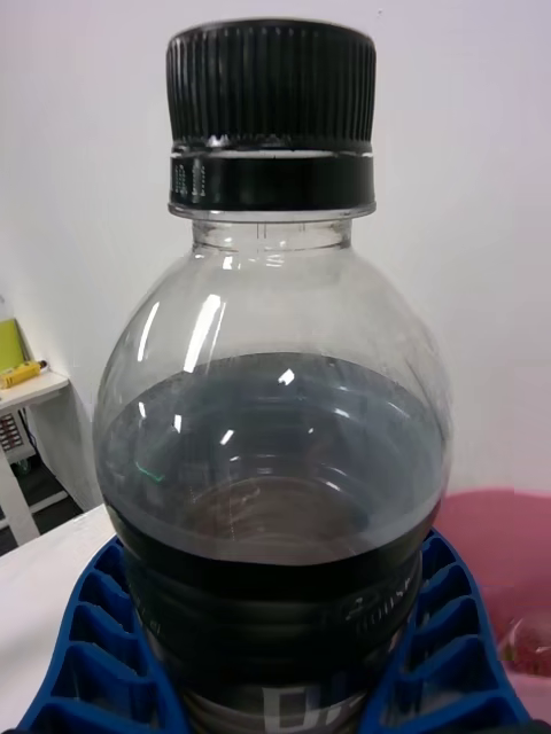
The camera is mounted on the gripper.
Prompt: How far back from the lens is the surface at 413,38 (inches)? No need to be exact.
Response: Roughly 13 inches from the viewpoint.

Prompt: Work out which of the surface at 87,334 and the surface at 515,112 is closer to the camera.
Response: The surface at 515,112 is closest.

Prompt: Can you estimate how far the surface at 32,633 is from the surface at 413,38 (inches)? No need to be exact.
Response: That's roughly 31 inches.

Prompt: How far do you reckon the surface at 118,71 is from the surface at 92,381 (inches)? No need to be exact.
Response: Somewhere around 35 inches.

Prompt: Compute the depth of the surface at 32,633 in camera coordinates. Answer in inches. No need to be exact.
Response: 24 inches from the camera.

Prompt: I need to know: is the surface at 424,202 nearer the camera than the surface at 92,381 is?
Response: yes

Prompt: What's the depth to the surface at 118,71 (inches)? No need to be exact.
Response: Roughly 26 inches.

